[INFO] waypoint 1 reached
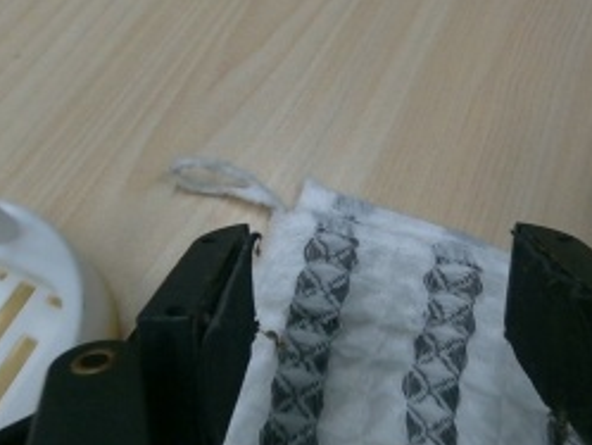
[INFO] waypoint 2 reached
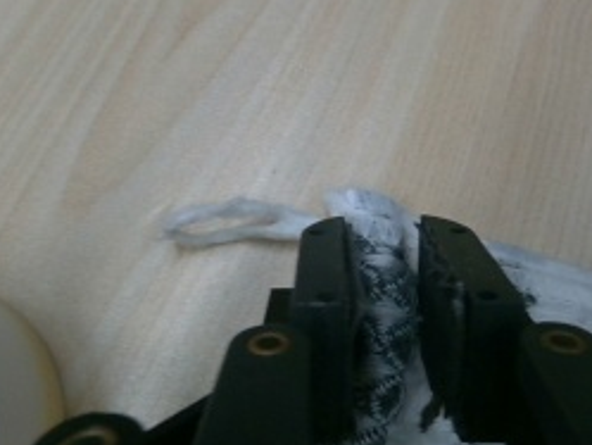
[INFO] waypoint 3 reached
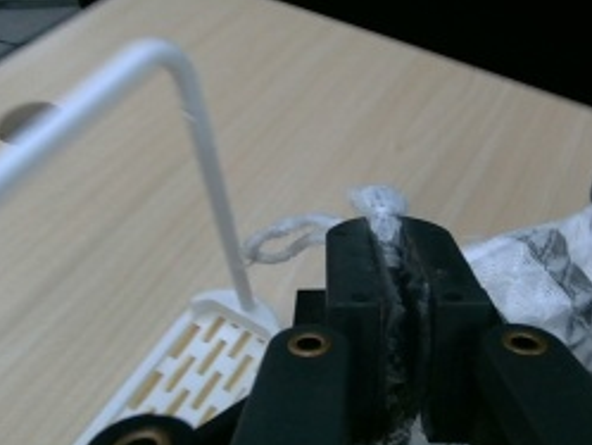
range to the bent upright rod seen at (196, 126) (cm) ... 18.0
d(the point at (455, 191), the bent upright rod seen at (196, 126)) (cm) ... 23.2
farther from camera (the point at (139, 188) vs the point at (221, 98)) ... point at (221, 98)
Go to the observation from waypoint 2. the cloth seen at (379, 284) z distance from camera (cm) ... 9.2
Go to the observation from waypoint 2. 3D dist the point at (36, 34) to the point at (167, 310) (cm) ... 8.3
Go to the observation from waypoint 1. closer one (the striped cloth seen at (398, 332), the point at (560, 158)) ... striped cloth seen at (398, 332)
